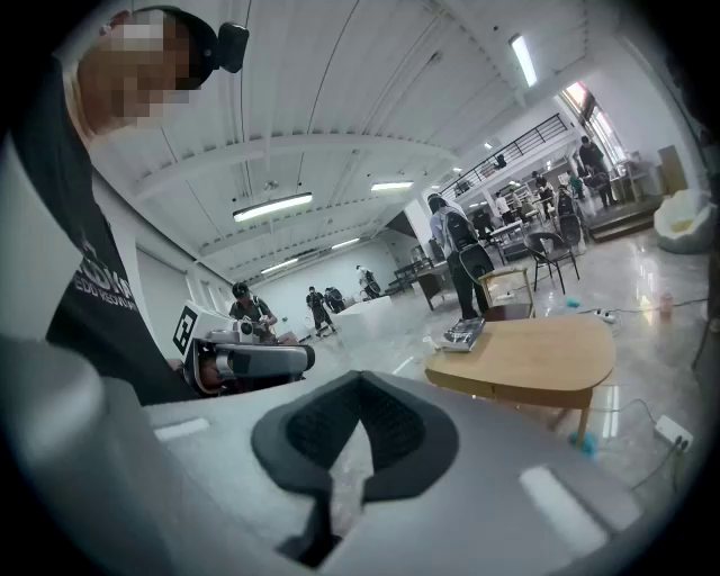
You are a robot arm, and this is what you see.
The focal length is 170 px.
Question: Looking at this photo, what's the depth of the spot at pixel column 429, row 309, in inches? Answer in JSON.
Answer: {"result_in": 128.2}

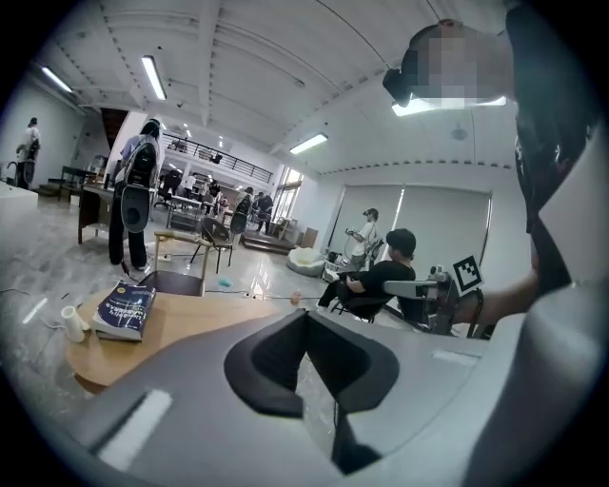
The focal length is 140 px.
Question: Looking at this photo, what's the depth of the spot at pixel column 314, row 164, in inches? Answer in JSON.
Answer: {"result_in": 162.7}

